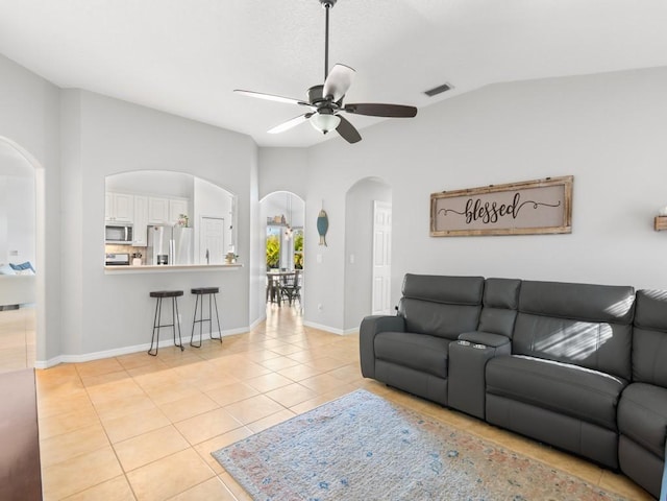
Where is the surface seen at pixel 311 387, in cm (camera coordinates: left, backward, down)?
(22, -348, 137)

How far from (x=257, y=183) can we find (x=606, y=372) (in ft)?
17.5

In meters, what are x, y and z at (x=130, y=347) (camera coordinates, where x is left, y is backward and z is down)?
(2.61, -4.49, 1.24)

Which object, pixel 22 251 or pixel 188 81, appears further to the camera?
pixel 22 251

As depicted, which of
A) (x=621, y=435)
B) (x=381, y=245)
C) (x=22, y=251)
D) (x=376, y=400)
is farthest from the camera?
(x=22, y=251)

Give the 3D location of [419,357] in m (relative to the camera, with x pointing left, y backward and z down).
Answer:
(-0.77, -3.12, 0.96)

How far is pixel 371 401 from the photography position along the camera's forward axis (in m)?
3.17

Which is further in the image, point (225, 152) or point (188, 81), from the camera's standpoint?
point (225, 152)

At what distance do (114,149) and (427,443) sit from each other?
4650 mm

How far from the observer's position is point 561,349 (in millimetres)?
2826

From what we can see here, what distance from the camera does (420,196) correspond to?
4.54 metres

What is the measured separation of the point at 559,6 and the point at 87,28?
11.9 ft

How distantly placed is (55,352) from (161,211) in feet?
11.4

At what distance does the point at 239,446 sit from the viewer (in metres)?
2.43

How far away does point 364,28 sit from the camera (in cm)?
277

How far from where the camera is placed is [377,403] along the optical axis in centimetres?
313

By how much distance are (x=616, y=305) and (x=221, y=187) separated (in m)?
4.91

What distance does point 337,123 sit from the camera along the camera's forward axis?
271 cm

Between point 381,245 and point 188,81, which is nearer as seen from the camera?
point 188,81

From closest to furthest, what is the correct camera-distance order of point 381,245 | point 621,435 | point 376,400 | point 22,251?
point 621,435, point 376,400, point 381,245, point 22,251

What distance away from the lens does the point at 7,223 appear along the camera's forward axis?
8.45 metres

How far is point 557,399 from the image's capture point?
7.73 feet

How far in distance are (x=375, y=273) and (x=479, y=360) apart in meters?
3.40
